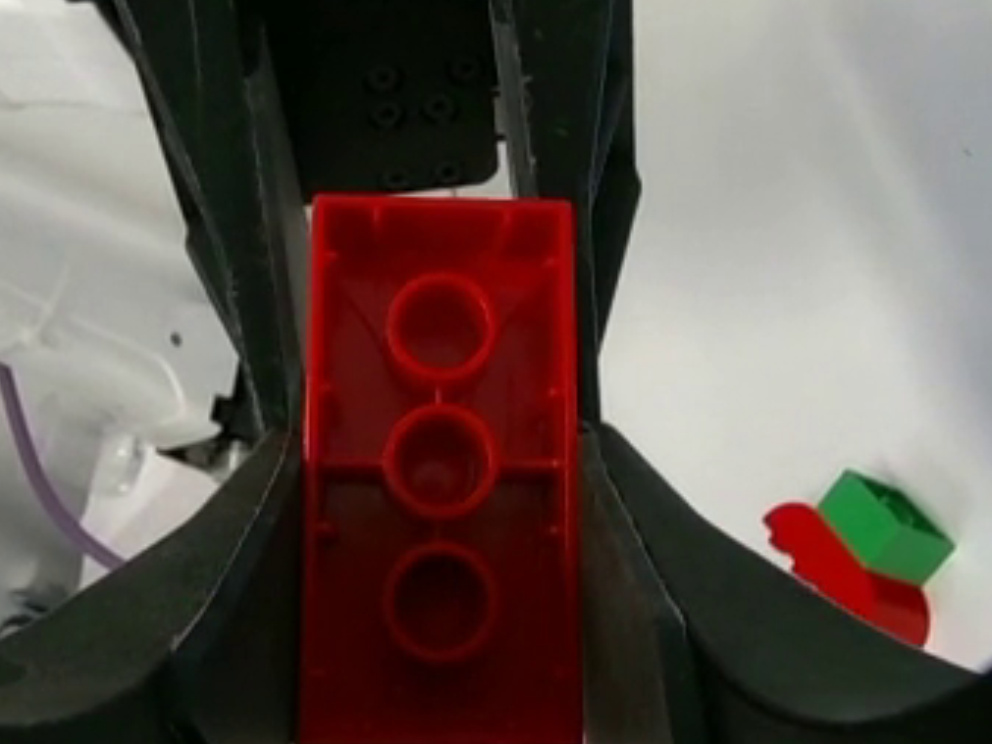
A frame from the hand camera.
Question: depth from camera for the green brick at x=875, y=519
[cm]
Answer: around 38.9cm

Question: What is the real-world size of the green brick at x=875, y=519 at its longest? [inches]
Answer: around 1.7in

